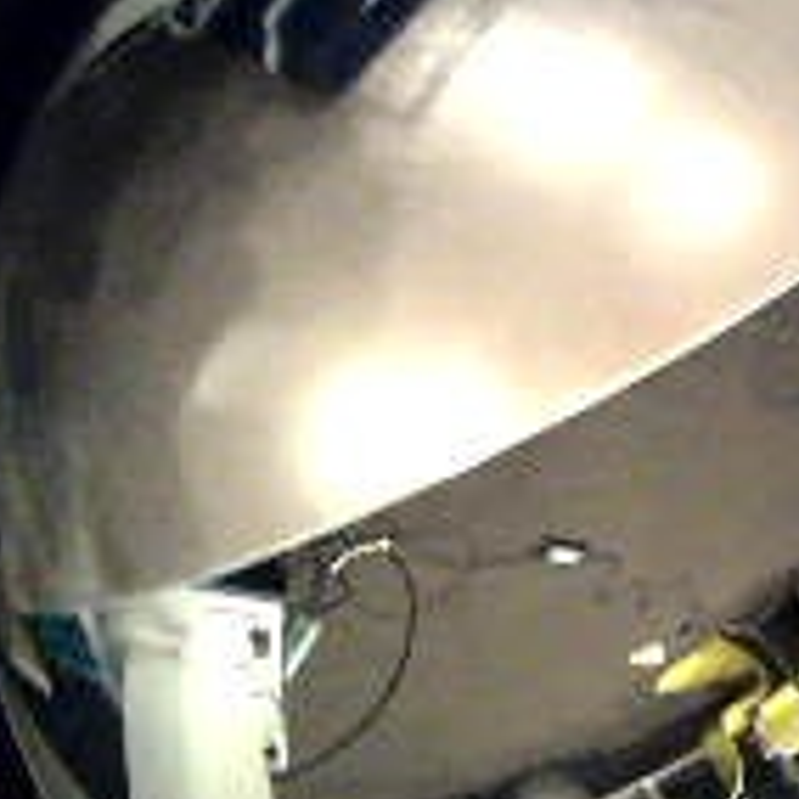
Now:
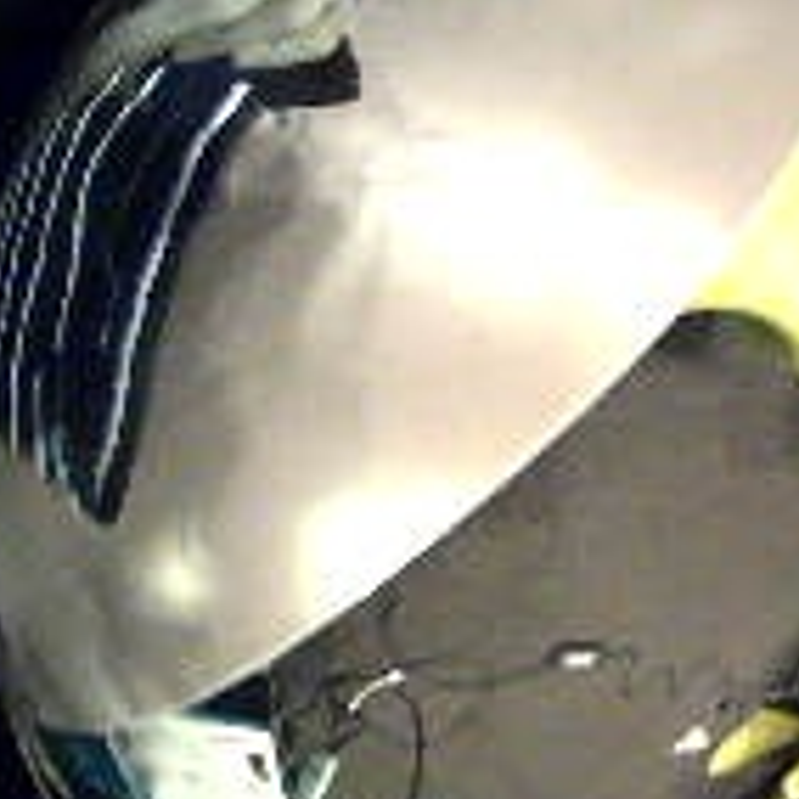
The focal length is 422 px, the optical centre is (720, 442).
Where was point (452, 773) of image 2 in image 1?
[419, 648]
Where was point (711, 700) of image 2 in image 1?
[676, 619]
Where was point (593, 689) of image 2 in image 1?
[571, 587]
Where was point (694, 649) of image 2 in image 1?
[672, 568]
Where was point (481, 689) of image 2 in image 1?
[464, 570]
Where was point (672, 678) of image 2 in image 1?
[645, 591]
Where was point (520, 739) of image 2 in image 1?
[491, 624]
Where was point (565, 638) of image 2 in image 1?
[555, 534]
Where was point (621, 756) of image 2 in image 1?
[581, 657]
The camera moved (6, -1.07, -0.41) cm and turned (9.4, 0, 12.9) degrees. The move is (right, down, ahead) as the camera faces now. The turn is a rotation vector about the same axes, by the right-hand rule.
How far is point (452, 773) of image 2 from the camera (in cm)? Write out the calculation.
Match in image 1: (419, 648)
Lens distortion: too large to triangulate
Depth ≈ 93.5 cm
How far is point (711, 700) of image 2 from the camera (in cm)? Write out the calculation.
Match in image 1: (676, 619)
Lens distortion: too large to triangulate
Depth ≈ 181.6 cm
